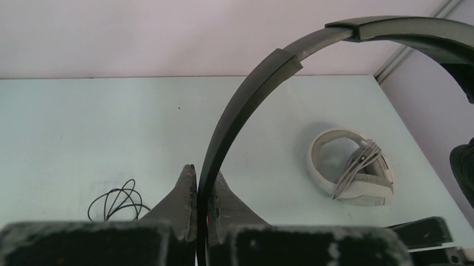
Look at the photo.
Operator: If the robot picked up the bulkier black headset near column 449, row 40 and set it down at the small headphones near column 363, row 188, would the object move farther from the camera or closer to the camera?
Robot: farther
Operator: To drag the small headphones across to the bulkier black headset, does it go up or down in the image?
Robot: up
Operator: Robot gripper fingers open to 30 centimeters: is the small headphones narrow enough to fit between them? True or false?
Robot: True.
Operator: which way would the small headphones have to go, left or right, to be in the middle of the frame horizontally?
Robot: left
